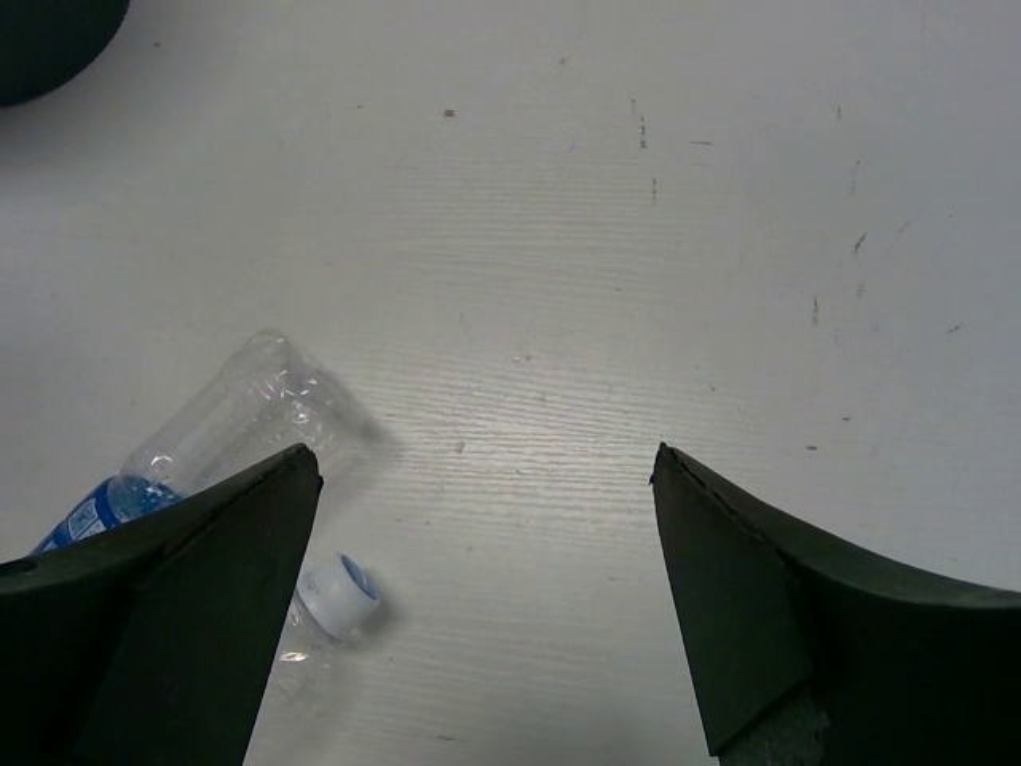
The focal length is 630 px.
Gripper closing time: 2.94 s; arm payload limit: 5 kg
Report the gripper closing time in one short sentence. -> The gripper closing time is 2.94 s.
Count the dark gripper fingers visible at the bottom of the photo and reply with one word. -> Two
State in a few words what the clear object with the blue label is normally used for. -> Holding drinks
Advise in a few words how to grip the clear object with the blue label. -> Gently, to avoid crushing it
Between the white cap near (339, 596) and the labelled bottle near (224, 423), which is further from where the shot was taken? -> the labelled bottle
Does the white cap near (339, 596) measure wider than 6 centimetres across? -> no
